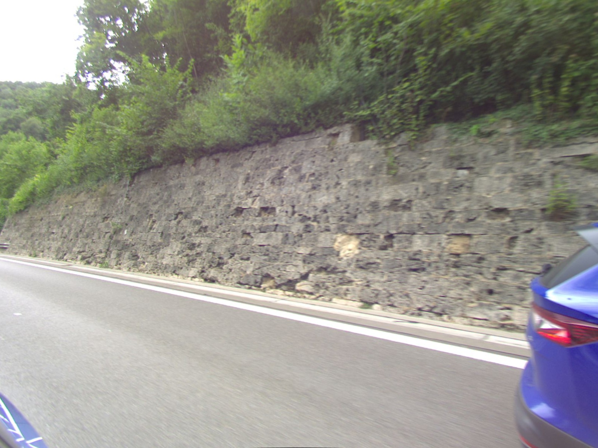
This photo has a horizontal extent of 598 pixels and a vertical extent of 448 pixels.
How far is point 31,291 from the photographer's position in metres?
9.21

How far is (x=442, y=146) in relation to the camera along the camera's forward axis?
696cm

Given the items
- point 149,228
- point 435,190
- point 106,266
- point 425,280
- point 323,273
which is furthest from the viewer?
point 106,266

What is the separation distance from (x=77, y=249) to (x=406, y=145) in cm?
1599

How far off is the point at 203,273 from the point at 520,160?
26.3ft

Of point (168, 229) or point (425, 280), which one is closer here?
point (425, 280)

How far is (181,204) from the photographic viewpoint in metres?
12.5

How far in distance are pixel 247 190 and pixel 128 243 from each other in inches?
251

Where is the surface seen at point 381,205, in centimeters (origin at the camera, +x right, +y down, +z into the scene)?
(162, -35, 737)

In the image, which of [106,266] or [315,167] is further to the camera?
[106,266]

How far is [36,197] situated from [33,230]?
262cm

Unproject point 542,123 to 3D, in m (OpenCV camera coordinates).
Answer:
(3.90, -1.58, 5.97)

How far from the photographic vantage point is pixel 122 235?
1463 centimetres

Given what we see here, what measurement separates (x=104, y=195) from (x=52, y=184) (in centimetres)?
877

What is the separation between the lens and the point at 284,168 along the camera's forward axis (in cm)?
974

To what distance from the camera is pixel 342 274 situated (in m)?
7.36

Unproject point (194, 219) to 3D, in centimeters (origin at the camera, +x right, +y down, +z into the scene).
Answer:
(-328, -14, 1168)

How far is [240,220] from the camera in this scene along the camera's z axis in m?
10.1

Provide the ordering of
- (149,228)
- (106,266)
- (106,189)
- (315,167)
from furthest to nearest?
(106,189)
(106,266)
(149,228)
(315,167)

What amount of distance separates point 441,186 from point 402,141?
140 centimetres

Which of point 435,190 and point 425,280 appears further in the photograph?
point 435,190

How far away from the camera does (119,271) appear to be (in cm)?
1365

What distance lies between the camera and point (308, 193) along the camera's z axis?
8.87 meters
